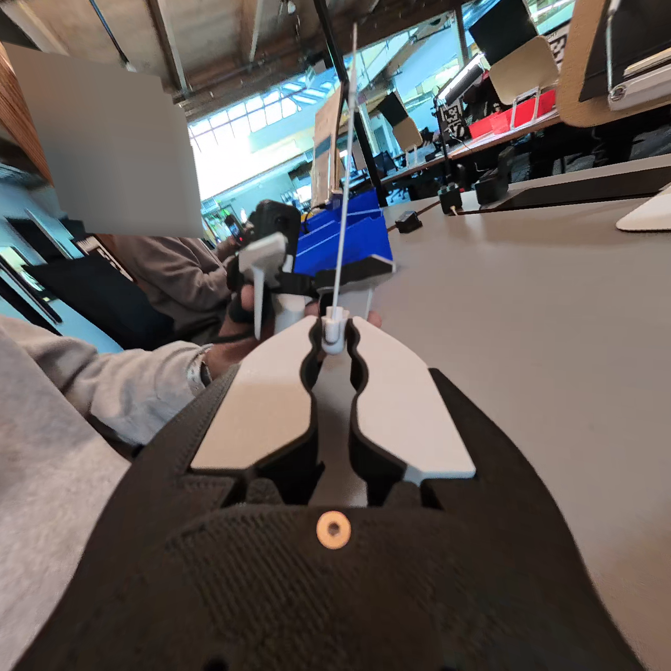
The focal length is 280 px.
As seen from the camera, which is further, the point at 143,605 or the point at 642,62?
the point at 642,62

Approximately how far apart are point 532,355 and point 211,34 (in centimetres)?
624.8

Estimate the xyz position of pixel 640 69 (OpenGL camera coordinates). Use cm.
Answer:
(27.2, 23.7, -25.1)

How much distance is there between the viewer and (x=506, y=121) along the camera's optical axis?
5.989 ft

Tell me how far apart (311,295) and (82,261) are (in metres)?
1.31

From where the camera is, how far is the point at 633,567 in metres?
0.12

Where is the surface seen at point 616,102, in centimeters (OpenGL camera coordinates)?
(26.3, 21.8, -26.4)

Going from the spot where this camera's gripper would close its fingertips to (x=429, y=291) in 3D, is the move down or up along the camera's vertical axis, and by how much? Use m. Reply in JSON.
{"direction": "up", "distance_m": 0.056}

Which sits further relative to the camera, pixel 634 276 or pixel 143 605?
pixel 634 276

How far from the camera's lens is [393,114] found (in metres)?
2.41

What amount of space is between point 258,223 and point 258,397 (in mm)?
236

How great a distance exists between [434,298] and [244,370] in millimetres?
339

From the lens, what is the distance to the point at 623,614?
0.11m

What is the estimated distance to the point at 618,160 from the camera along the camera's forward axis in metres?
1.47

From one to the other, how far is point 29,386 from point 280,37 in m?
7.06

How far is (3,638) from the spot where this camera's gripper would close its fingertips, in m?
0.27

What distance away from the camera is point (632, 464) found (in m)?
0.15

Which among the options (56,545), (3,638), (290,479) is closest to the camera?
(290,479)

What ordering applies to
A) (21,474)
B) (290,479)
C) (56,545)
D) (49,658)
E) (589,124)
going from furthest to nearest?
(589,124)
(21,474)
(56,545)
(290,479)
(49,658)

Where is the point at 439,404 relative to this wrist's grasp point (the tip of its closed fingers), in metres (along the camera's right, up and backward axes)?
(0.031, -0.027, 0.063)

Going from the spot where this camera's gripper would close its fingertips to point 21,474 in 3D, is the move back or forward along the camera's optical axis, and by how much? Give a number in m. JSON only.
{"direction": "forward", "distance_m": 0.087}

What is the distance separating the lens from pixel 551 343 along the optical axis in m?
0.23

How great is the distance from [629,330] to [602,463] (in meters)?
0.12

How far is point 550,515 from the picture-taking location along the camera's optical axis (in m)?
0.06

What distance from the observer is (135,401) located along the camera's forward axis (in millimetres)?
313

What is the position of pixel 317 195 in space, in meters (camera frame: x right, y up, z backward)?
(-0.089, 0.681, -1.366)

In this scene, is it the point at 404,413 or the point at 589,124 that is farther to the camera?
the point at 589,124
